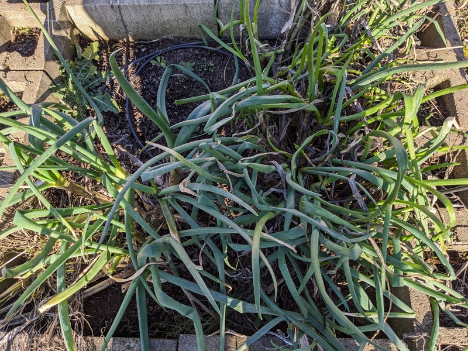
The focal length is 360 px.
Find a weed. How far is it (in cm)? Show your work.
Pixel: (86, 82)
Edge pixels: (78, 46), (86, 116)
Span in pixels = √((86 - 78)² + (116 - 46)²) = 70 px
Physical span ≈ 20.0 cm
Depth = focal length × physical span / span in pixels = 360 × 20.0 / 70 = 102.9 cm
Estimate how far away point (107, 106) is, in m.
1.01
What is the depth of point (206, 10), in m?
1.04
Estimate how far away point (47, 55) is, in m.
1.01
